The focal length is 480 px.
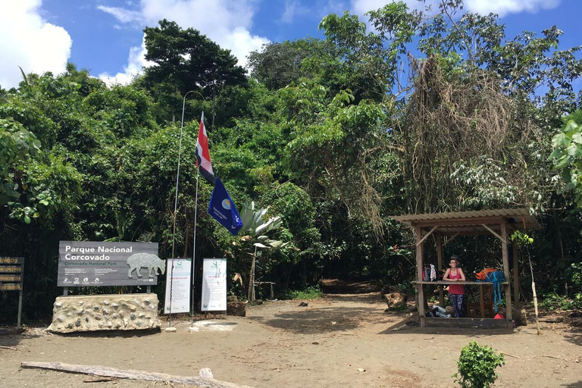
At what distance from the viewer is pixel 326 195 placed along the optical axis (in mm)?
15977

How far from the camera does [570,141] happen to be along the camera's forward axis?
516cm

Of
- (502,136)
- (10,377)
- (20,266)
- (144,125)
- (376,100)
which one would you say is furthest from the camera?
(144,125)

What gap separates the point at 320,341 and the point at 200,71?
26.1 meters

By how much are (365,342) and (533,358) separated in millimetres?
2989

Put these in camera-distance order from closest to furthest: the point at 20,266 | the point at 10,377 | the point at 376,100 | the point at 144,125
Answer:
1. the point at 10,377
2. the point at 20,266
3. the point at 376,100
4. the point at 144,125

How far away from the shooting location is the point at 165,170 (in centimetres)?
1214

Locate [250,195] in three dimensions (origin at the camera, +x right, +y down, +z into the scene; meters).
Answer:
(-1.84, 0.09, 21.53)

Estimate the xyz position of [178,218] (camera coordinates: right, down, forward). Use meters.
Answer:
(-2.88, 0.63, 12.17)

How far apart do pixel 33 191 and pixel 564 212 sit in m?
13.3

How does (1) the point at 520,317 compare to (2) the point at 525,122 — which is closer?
(1) the point at 520,317

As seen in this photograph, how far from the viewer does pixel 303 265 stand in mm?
20000

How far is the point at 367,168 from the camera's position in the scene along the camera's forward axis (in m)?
12.9

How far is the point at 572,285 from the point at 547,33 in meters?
7.72

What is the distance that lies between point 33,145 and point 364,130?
7.34 meters

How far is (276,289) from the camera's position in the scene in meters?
17.9

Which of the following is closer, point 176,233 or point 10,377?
point 10,377

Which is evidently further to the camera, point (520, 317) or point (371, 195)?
point (371, 195)

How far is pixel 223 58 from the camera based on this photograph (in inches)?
1246

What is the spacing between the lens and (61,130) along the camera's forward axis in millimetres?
13531

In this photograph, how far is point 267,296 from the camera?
55.4ft

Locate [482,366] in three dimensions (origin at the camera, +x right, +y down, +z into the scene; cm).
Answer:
(199, 179, 495)

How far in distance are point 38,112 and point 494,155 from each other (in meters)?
11.1
